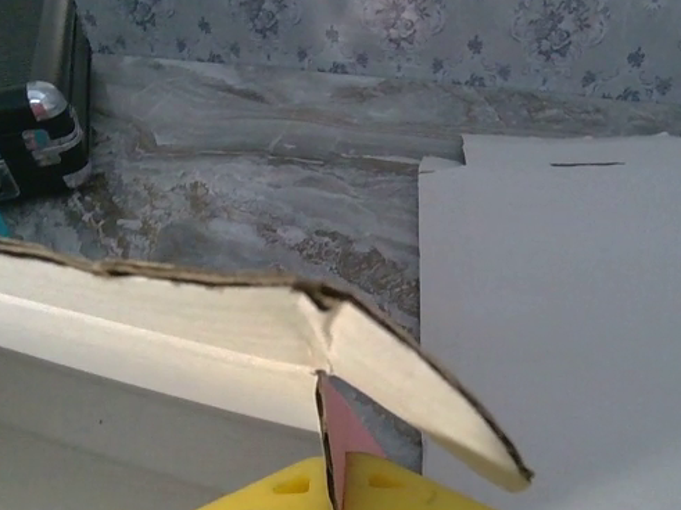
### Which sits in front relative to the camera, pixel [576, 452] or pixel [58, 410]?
Pixel [576, 452] is closer to the camera.

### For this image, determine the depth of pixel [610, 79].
Roughly 0.420 m from the viewpoint.

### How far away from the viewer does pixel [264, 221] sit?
Close to 0.303 m.

